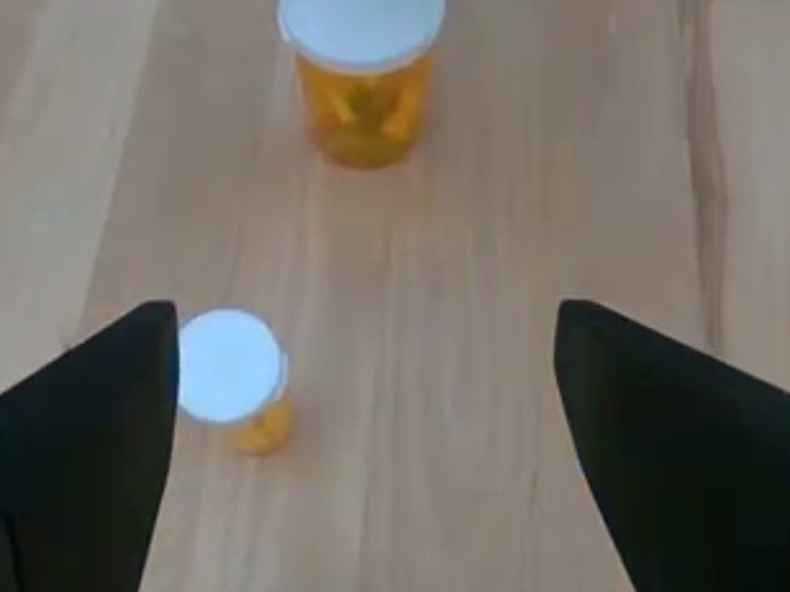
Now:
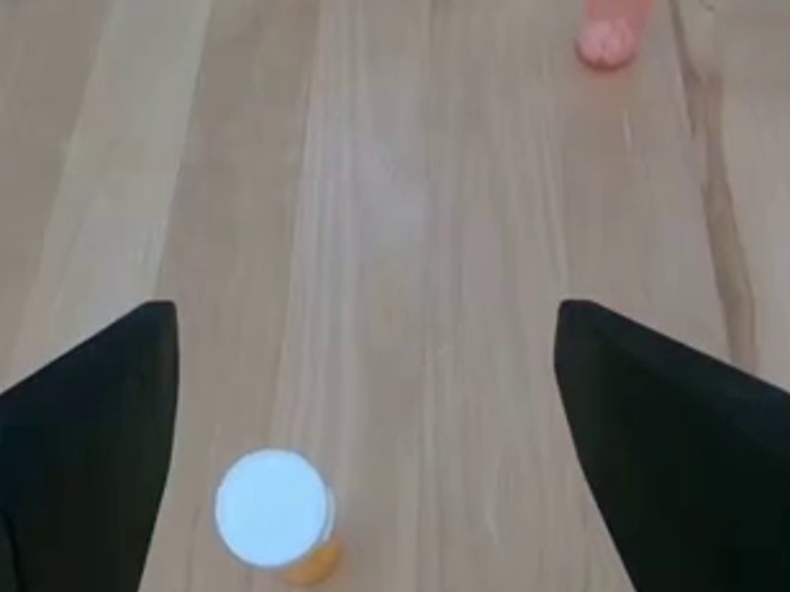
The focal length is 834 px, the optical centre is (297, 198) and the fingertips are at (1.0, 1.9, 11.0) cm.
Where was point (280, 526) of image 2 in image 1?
[234, 387]
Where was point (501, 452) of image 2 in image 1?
[461, 337]
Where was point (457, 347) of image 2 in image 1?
[424, 233]
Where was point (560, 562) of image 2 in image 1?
[512, 445]
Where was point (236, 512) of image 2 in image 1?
[193, 365]
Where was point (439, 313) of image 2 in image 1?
[409, 199]
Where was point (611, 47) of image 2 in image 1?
out of view
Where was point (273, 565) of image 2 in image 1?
[223, 421]
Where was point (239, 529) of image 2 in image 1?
[194, 383]
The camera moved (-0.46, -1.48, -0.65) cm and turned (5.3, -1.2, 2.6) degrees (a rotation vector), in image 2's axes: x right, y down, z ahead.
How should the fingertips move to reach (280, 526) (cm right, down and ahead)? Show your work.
Same point in image 1: (234, 387)
Lens distortion: small
With the camera's turn undone = (234, 387) rotated by (-5.3, 1.2, -2.6) degrees = (261, 472)
Shift in y = 472 − 526 = -54 px
Pixels from centre = 472 − 198 = 274 px
Depth = (focal length × move down − pixels from centre × move ahead) / shift = (834 × (-1.48) − 274 × (-0.65)) / (-54) = (-1234.32 − (-178.1)) / (-54) = -1056.22 / (-54) = 19.6 cm
Right of the camera = (x − centre x) × depth / focal length = (280 − 297) × 19.6 / 834 = -0.4 cm
Down from the camera = (y − centre y) × depth / focal length = (526 − 198) × 19.6 / 834 = 7.7 cm
From the fingertips = (right, down, depth) − fingertips = (-0.4, 7.7, 19.6) − (1.0, 1.9, 11.0) = (-1.4, 5.8, 8.6) cm
Between the fingers? no
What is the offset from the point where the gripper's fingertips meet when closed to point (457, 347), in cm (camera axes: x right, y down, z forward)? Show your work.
Same point in image 1: (424, 233)
Lens distortion: small
With the camera's turn undone = (424, 233) rotated by (-5.3, 1.2, -2.6) degrees = (446, 305)
Shift in y = 305 − 347 = -42 px
Pixels from centre = 305 − 198 = 107 px
Depth = (focal length × move down − pixels from centre × move ahead) / shift = (834 × (-1.48) − 107 × (-0.65)) / (-42) = (-1234.32 − (-69.55)) / (-42) = -1164.77 / (-42) = 27.7 cm
Right of the camera = (x − centre x) × depth / focal length = (457 − 297) × 27.7 / 834 = 5.3 cm
Down from the camera = (y − centre y) × depth / focal length = (347 − 198) × 27.7 / 834 = 4.9 cm
From the fingertips = (right, down, depth) − fingertips = (5.3, 4.9, 27.7) − (1.0, 1.9, 11.0) = (4.3, 3.0, 16.7) cm
Between the fingers? no
